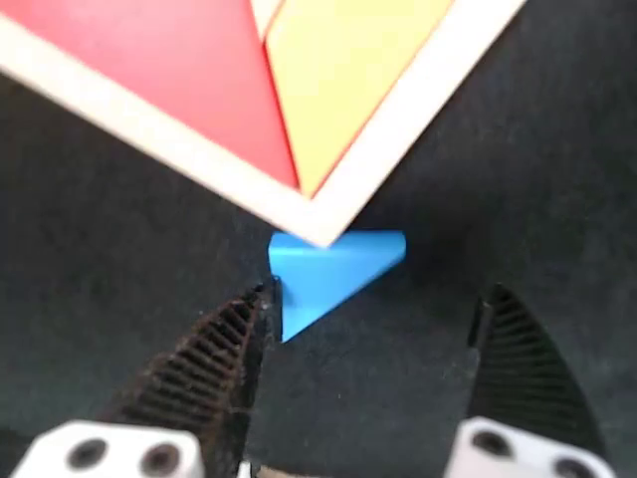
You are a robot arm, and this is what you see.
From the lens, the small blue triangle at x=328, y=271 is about 11.6 cm away.
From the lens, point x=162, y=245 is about 12.3 cm away.
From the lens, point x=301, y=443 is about 17.1 cm away.
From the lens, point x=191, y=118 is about 9.7 cm away.
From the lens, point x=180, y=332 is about 14.1 cm away.
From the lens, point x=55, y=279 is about 13.1 cm away.
